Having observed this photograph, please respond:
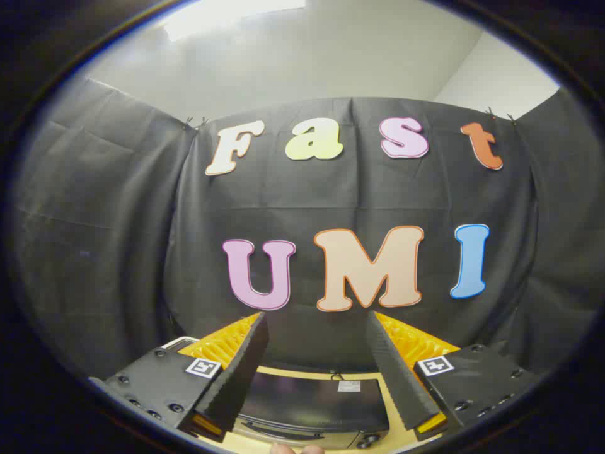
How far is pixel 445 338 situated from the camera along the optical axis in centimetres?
52.9

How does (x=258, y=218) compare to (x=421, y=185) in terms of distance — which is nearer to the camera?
(x=421, y=185)

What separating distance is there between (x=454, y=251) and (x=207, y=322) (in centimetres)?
106.3

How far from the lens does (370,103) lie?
2.516 ft

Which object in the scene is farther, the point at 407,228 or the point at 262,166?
the point at 262,166

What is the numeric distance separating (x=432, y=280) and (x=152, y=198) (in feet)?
4.127

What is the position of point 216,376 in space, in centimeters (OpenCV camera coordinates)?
(-3.7, 6.7, 5.6)

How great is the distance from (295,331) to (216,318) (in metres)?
0.366

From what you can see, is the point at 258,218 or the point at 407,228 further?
the point at 258,218

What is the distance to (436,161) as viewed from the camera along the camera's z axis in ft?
2.100

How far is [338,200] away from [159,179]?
90.2 cm

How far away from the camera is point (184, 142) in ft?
3.273

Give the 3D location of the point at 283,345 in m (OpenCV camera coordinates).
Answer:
(-0.087, 0.525, 0.676)

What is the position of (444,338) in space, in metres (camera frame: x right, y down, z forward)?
(0.528, 0.483, 0.531)

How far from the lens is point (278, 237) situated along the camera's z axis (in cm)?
73.4

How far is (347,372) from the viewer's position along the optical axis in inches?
23.66

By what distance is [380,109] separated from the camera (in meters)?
0.748

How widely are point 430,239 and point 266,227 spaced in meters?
0.584

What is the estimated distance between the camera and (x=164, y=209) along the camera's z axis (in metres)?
0.864

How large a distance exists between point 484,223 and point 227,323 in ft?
3.717

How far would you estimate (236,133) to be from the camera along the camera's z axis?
36.58 inches
